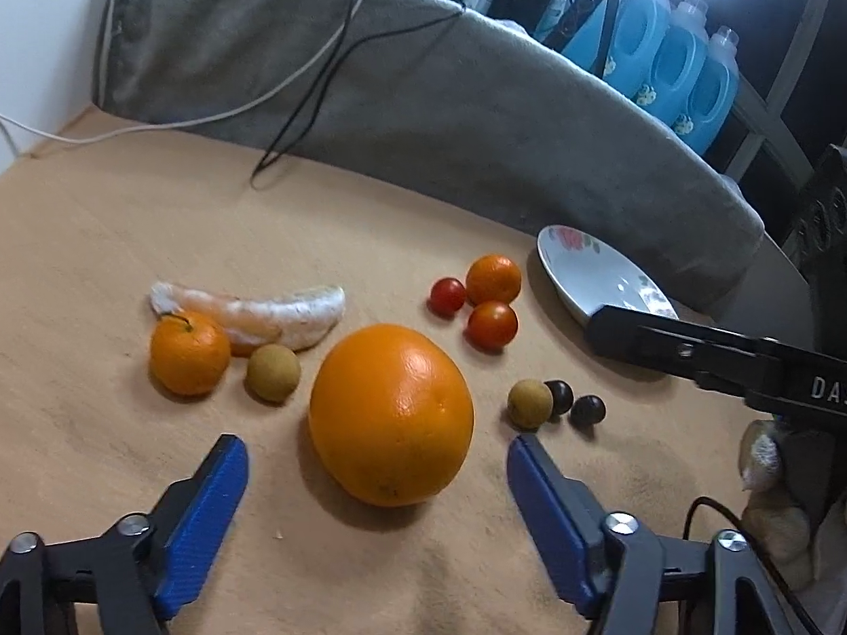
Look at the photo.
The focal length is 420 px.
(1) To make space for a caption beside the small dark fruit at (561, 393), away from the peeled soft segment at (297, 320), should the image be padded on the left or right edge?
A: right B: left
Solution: A: right
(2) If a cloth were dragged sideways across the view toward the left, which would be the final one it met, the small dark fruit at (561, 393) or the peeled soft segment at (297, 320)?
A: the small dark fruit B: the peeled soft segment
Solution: B: the peeled soft segment
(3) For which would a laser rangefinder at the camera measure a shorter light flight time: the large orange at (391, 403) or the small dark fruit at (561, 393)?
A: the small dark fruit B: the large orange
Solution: B: the large orange
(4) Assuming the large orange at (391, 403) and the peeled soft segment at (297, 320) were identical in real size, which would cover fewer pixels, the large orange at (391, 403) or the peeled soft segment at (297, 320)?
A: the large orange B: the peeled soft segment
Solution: B: the peeled soft segment
